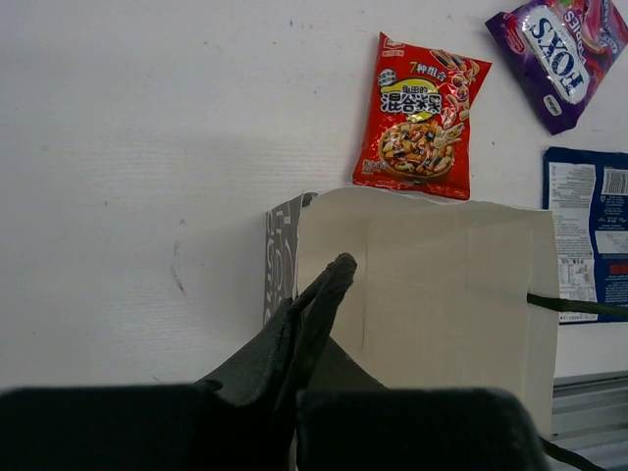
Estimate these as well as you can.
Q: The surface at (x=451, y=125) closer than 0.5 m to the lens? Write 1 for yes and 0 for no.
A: 1
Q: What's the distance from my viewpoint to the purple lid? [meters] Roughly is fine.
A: I don't see any purple lid in this image.
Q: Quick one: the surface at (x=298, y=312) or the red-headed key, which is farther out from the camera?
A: I can't tell, because I don't see any red-headed key.
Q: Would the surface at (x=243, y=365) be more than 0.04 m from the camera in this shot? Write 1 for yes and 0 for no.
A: 1
